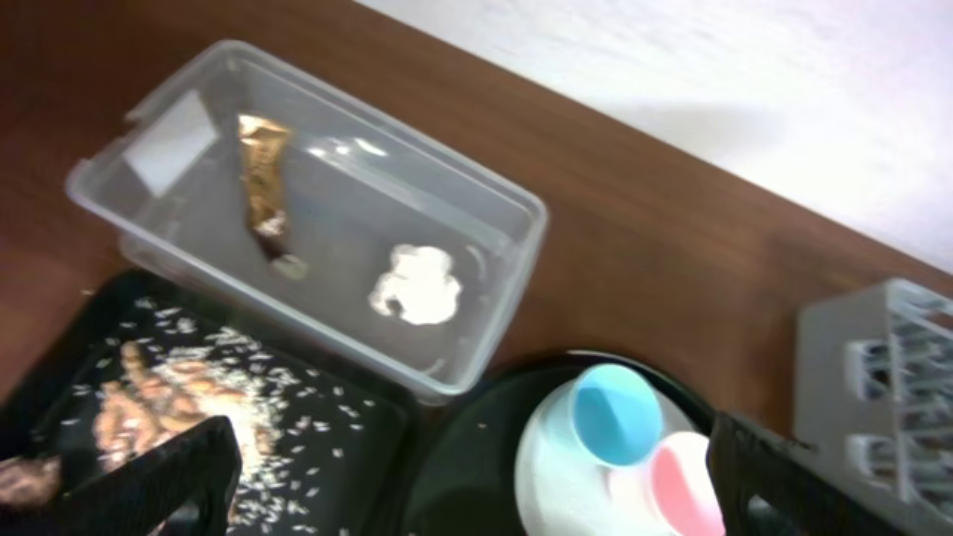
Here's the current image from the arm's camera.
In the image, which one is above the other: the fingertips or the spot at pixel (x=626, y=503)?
the fingertips
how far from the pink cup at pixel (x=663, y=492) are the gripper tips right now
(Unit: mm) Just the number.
328
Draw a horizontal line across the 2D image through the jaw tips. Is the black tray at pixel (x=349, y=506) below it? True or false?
true
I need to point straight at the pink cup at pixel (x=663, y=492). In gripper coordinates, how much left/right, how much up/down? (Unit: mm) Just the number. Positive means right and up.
[140, -236]
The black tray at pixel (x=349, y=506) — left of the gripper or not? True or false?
true
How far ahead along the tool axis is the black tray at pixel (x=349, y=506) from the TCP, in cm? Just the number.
19.0
